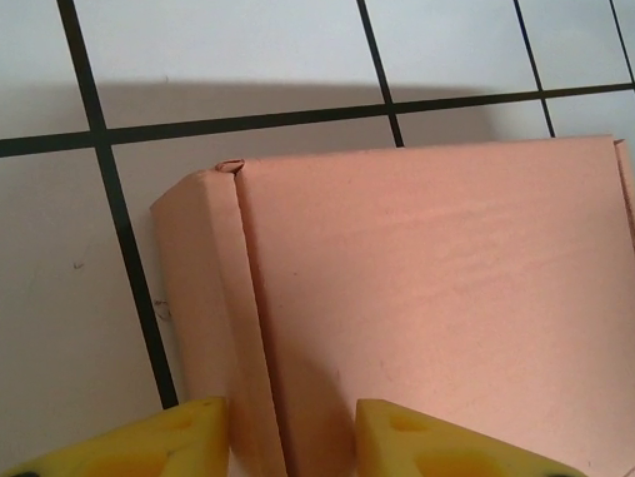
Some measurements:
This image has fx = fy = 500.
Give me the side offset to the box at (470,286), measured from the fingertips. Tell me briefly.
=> I'd say 4.2 centimetres right.
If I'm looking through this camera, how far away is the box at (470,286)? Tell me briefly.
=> 11.6 centimetres or so.
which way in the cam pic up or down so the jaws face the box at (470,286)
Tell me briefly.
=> The gripper should go up.
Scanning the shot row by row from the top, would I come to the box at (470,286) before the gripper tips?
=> Yes.
